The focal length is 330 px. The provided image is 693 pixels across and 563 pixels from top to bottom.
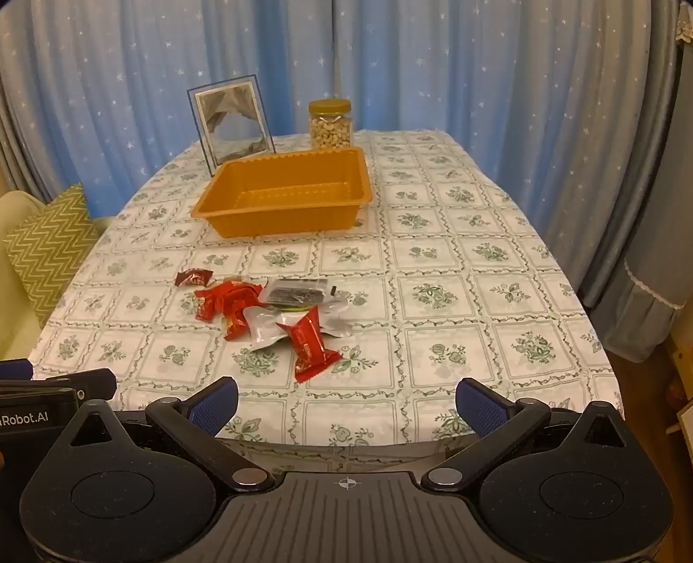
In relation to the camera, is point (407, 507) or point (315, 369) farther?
point (315, 369)

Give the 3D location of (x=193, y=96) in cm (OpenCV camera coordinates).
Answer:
(-33.7, -41.8, 60.4)

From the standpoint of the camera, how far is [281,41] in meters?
0.81

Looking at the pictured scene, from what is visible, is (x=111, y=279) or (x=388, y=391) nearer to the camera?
(x=388, y=391)

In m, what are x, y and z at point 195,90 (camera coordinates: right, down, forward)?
(-0.335, -0.432, 0.604)

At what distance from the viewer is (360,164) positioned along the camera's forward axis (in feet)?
1.80

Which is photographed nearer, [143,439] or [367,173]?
[143,439]

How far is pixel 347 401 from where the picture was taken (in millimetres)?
297

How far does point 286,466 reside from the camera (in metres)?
0.27

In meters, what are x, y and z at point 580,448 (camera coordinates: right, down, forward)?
(0.052, 0.036, 0.053)

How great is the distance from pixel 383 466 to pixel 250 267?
31.5cm

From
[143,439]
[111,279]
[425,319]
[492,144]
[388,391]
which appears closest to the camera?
[143,439]

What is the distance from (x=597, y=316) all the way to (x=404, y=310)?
1.38 m

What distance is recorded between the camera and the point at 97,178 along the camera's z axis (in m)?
1.03

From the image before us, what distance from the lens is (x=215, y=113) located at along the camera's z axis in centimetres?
64.9

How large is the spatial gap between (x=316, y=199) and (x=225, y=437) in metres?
0.43

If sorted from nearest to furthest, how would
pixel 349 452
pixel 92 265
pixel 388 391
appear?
pixel 349 452 < pixel 388 391 < pixel 92 265

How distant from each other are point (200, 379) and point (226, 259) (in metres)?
0.21

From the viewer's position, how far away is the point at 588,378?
277 mm

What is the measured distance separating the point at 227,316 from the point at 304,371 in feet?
0.40

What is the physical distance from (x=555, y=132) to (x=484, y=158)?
0.983ft

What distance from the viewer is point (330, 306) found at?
14.69 inches

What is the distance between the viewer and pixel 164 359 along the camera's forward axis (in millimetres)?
339
